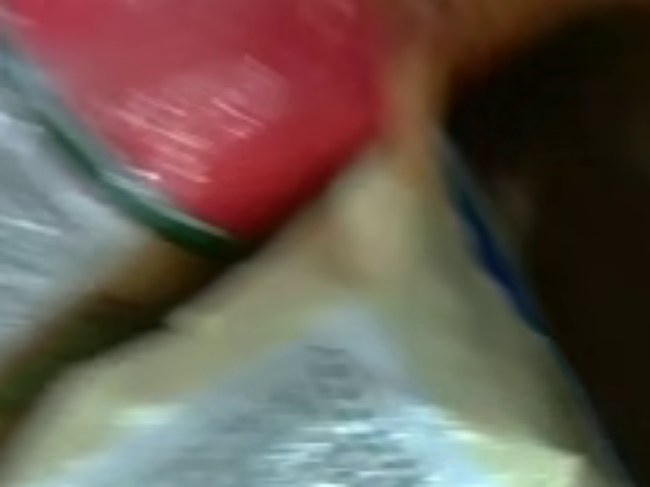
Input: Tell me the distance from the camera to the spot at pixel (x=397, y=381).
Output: 11.3 centimetres
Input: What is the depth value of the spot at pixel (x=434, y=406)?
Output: 11.2 centimetres
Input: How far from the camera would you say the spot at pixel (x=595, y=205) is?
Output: 13.2 centimetres
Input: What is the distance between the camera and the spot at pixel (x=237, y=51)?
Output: 11.9 centimetres
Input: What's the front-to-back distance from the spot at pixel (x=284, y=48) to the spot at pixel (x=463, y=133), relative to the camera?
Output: 2.2 centimetres
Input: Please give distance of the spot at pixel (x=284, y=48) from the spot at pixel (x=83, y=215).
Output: 3.3 centimetres
